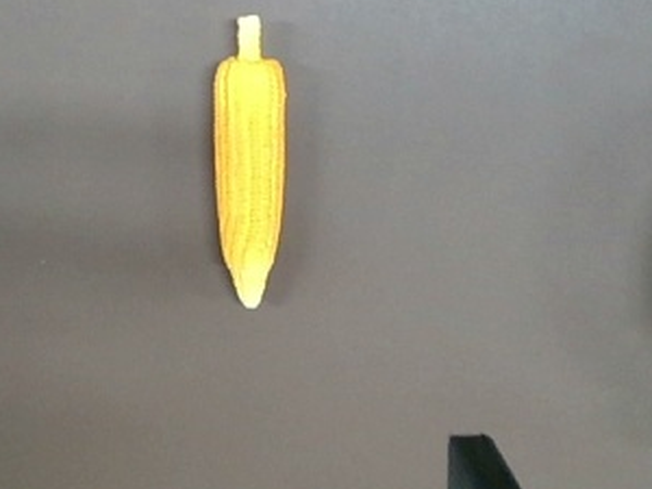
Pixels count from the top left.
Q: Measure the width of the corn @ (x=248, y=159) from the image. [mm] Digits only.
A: 51
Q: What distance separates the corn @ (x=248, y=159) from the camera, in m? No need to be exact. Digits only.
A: 0.58
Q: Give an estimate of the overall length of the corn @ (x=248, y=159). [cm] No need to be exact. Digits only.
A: 21
